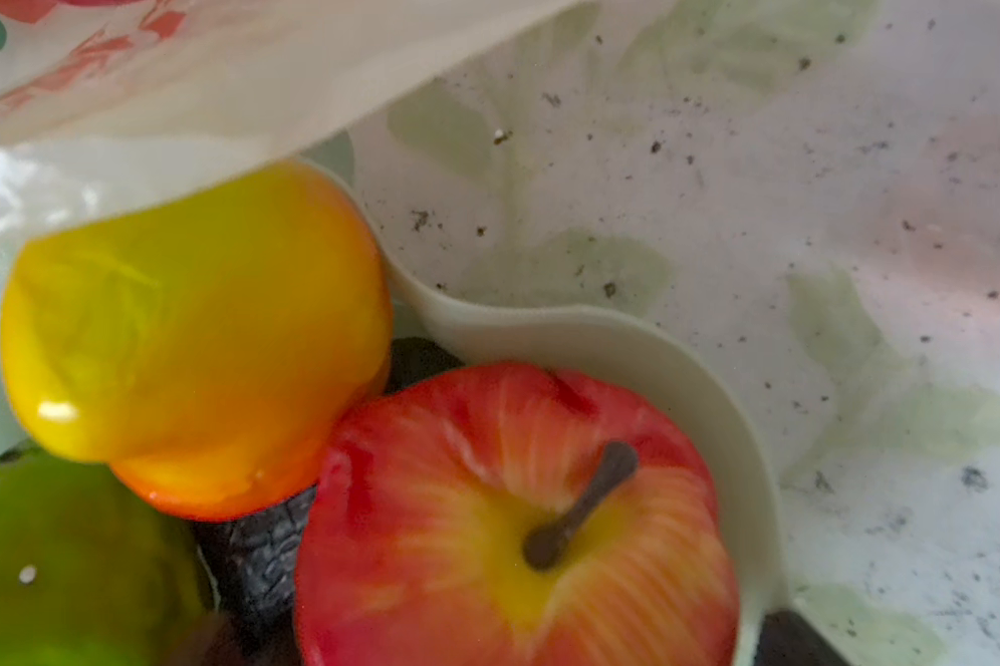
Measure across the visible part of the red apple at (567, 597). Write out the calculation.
True span ≈ 5.6 cm
Edge pixels: (297, 597), (738, 597)
Span in the image = 738 - 297 = 441 px
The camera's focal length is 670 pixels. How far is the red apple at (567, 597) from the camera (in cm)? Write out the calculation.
Distance from the camera = focal length × true span / span in the image = 670 × 5.6 / 441 = 8.5 cm
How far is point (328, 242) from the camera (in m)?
0.096
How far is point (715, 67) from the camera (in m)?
0.143
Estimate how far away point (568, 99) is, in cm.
15.6
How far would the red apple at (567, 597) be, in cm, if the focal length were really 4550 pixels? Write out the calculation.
Distance from the camera = focal length × true span / span in the image = 4550 × 5.6 / 441 = 57.8 cm
